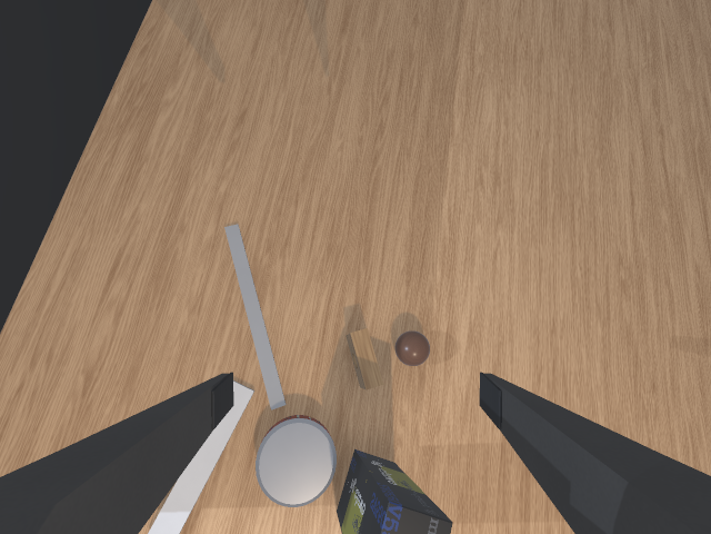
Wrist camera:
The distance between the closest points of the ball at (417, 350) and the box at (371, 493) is 10.9 centimeters.
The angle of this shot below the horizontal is 72°.
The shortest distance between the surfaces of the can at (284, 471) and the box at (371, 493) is 2.0 centimeters.
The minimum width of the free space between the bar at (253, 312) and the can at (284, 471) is 1.3 centimeters.
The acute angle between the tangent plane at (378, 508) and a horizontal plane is 90°.
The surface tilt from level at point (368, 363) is 0°.
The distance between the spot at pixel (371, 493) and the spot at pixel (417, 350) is 15.8 centimeters.
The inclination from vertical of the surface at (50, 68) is 0°.
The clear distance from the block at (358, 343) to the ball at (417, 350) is 3.0 centimeters.
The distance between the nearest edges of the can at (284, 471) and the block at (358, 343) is 6.0 centimeters.
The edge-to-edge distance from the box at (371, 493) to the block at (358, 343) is 6.8 centimeters.
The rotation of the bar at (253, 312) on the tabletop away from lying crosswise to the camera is 72°.
